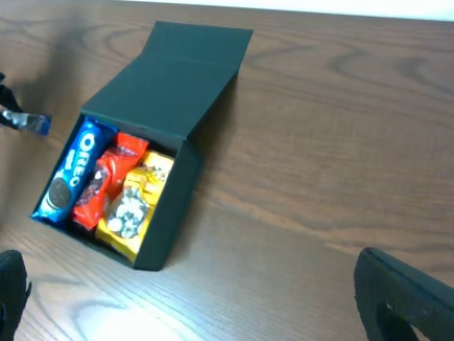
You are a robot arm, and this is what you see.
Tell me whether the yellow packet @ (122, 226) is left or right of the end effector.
Left.
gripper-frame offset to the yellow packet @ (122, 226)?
Left by 9.1 centimeters / down by 22.4 centimeters / forward by 31.9 centimeters.
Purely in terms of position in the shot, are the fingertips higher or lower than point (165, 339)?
Higher.
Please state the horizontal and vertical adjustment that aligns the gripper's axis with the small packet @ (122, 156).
Left by 9.9 centimeters / down by 15.2 centimeters.
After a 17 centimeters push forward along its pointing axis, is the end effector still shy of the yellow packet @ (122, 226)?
Yes.
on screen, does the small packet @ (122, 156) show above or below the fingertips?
Above.
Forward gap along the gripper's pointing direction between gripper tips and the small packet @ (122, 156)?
39.6 centimeters.
